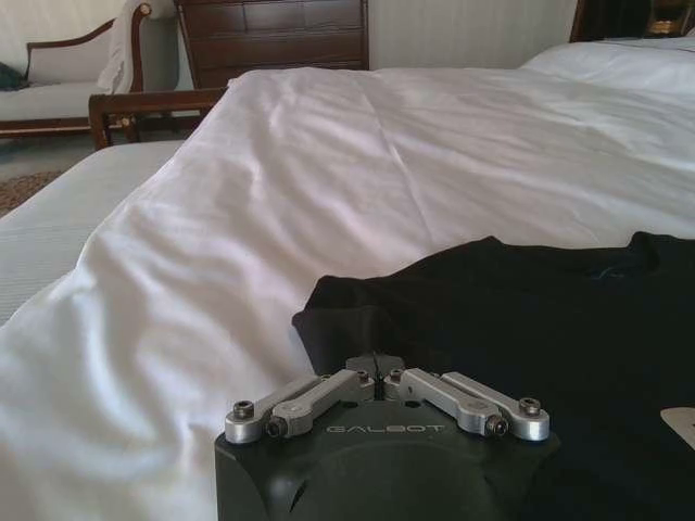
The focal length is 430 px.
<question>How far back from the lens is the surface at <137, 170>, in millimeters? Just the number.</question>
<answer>1162</answer>
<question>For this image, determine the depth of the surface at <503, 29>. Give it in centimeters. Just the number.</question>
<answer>313</answer>
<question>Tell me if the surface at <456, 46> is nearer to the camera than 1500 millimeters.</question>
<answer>No</answer>
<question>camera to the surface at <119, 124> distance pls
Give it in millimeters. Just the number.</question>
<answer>2459</answer>
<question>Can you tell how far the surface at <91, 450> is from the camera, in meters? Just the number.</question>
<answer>0.24</answer>
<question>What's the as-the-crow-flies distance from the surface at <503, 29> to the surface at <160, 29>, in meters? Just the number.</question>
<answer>2.37</answer>
